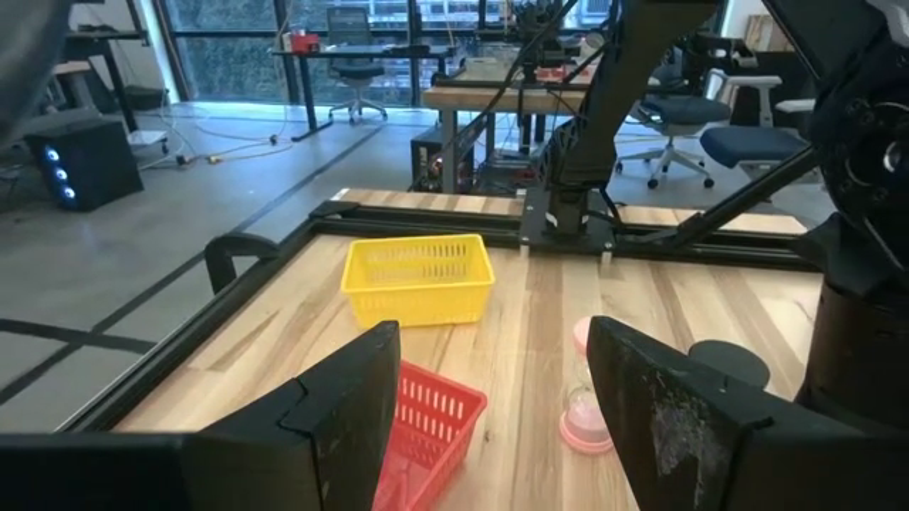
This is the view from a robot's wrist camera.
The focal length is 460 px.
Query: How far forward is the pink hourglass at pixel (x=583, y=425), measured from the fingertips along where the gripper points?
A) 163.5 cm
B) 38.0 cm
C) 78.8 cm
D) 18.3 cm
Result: D
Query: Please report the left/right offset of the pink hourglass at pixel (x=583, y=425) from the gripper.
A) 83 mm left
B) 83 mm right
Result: B
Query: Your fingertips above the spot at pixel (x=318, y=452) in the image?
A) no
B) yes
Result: B
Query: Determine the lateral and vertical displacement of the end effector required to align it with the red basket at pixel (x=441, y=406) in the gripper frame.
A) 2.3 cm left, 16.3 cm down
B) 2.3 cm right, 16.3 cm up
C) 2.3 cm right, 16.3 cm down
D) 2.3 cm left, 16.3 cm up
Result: A
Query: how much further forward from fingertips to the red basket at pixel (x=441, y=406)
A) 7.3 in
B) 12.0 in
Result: A
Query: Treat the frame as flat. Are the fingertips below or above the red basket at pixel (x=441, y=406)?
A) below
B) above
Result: B
